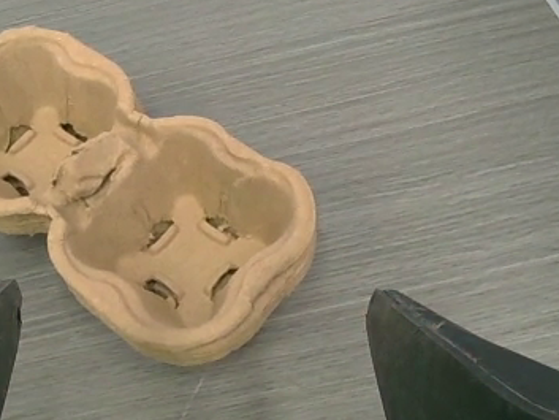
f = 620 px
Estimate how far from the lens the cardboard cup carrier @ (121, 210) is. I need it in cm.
Approx. 28.9 cm.

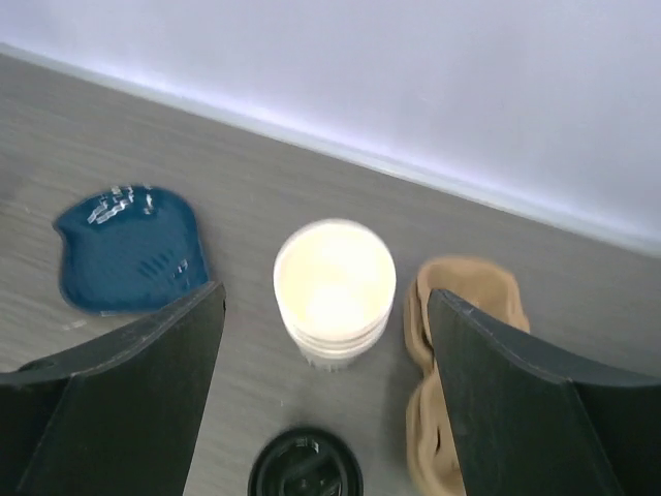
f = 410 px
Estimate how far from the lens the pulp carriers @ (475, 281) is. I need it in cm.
Approx. 39.7 cm.

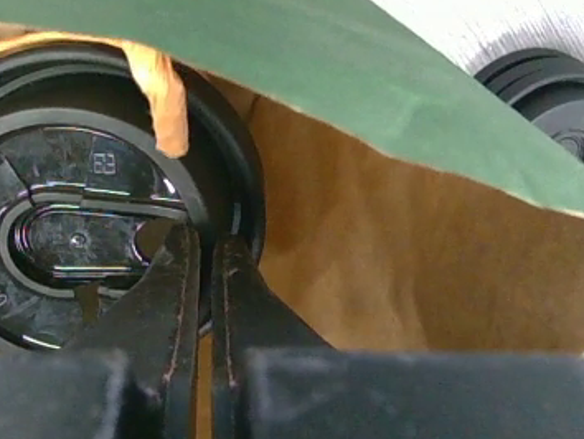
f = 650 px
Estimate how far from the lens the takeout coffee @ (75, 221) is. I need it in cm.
Approx. 14.4 cm.

